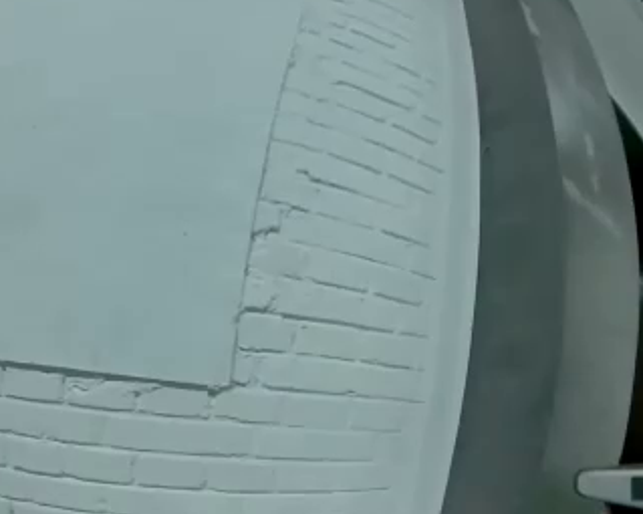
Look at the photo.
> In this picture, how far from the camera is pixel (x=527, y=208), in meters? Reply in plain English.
The distance between the lens and pixel (x=527, y=208) is 0.538 meters.
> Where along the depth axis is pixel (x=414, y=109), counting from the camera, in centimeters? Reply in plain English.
Pixel (x=414, y=109) appears at a camera distance of 70.0 centimeters.
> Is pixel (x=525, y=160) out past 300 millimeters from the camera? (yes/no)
yes
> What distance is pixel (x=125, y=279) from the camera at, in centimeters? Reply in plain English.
The estimated depth of pixel (x=125, y=279) from the camera is 42.7 centimeters.
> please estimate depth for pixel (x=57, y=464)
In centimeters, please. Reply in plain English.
The estimated depth of pixel (x=57, y=464) from the camera is 31.0 centimeters.
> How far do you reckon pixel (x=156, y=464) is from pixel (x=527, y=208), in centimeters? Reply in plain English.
The distance from pixel (x=156, y=464) to pixel (x=527, y=208) is 79.3 centimeters.
